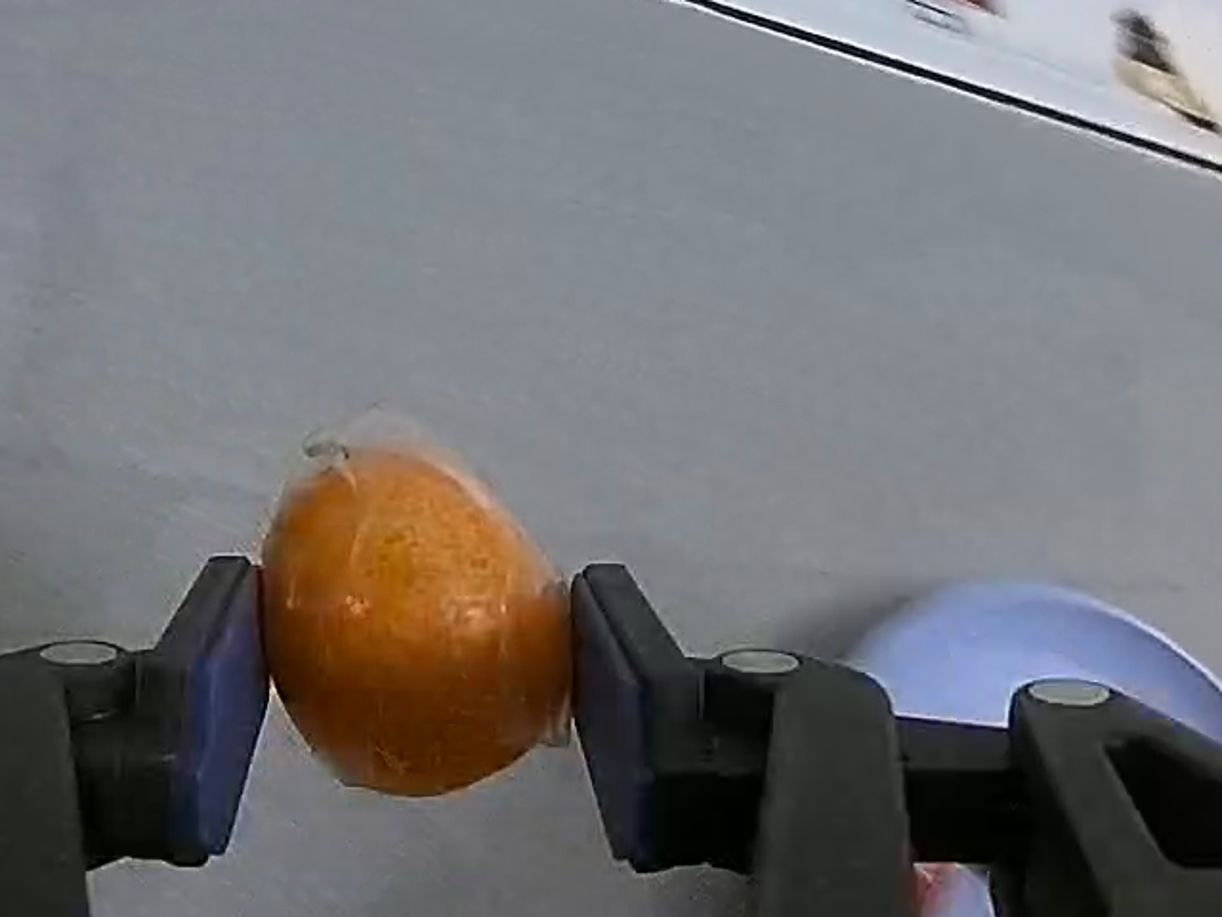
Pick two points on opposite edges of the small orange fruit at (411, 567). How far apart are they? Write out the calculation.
Actual size ≈ 4.0 cm
Edge pixels: (399, 443), (434, 794)
Apparent size = √((434 - 399)² + (794 - 443)²) = 353 px
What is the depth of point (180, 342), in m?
0.32
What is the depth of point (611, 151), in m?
0.41
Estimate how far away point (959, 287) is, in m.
0.43
